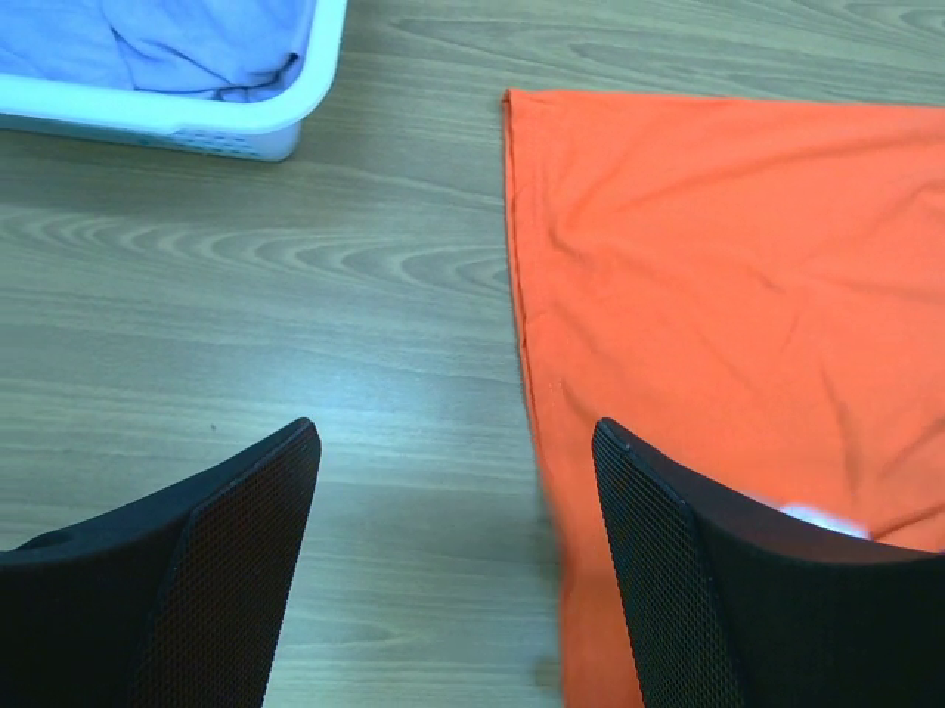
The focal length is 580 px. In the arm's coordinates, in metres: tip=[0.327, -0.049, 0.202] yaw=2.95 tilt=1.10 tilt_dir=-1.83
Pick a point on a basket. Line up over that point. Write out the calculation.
Basket: pixel (251, 132)
Where the gripper would land: (425, 457)
Gap right in the picture: about -0.083 m
Gap up in the picture: about 0.137 m
Picture right, in the arm's axes = (cos(yaw), sin(yaw)) = (cos(2.95), sin(2.95)) = (-0.982, 0.190)
Picture up, in the arm's axes = (-sin(yaw), cos(yaw)) = (-0.190, -0.982)
Move = gap right * picture right + gap up * picture up = -0.083 * (-0.982, 0.190) + 0.137 * (-0.190, -0.982) = (0.055, -0.150) m
Goal = tip + move = (0.327, -0.049) + (0.055, -0.150) = (0.382, -0.199) m
Length of the move = sqrt(0.055^2 + (-0.150)^2) = 0.160 m
Already lined up (within 0.02 m)? 0.160 >= 0.02, so no
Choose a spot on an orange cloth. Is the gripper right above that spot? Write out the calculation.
Orange cloth: pixel (730, 261)
Where the gripper would land: (425, 457)
Gap right in the picture: about 0.199 m
Gap up in the picture: about 0.128 m
Picture right, in the arm's axes = (cos(yaw), sin(yaw)) = (cos(2.95), sin(2.95)) = (-0.982, 0.190)
Picture up, in the arm's axes = (-sin(yaw), cos(yaw)) = (-0.190, -0.982)
Move = gap right * picture right + gap up * picture up = 0.199 * (-0.982, 0.190) + 0.128 * (-0.190, -0.982) = (-0.220, -0.088) m
Goal = tip + move = (0.327, -0.049) + (-0.220, -0.088) = (0.107, -0.137) m
Length of the move = sqrt((-0.220)^2 + (-0.088)^2) = 0.237 m
Lined up (within 0.02 m)? 0.237 >= 0.02, so no
